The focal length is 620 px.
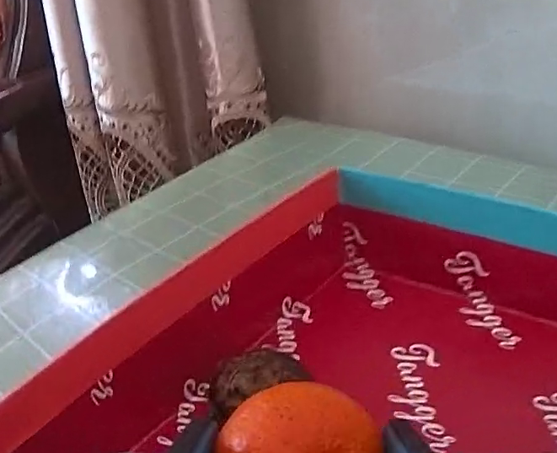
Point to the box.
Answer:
[493, 218]

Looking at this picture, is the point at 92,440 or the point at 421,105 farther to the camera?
the point at 421,105

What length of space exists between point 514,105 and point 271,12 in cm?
27.1

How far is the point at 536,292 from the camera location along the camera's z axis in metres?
0.279

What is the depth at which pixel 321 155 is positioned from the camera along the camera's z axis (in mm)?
506

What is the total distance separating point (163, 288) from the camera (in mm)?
251

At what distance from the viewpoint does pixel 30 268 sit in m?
0.398

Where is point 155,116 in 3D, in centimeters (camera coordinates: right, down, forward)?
(-12.1, -10.9, 60.7)

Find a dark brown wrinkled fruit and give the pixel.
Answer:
(253,374)

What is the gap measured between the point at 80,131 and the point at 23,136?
11.4 centimetres

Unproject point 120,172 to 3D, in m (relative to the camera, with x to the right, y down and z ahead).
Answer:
(-0.159, -0.055, 0.617)

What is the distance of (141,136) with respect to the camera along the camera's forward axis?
601 mm

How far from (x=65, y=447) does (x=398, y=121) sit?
0.433 m

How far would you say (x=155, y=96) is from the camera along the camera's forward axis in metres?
0.601

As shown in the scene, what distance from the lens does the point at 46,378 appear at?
0.211m

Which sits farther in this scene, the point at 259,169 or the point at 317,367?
the point at 259,169

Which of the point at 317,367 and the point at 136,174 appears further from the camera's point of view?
the point at 136,174

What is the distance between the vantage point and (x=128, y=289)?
0.362 metres

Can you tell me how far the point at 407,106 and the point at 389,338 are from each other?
312 millimetres
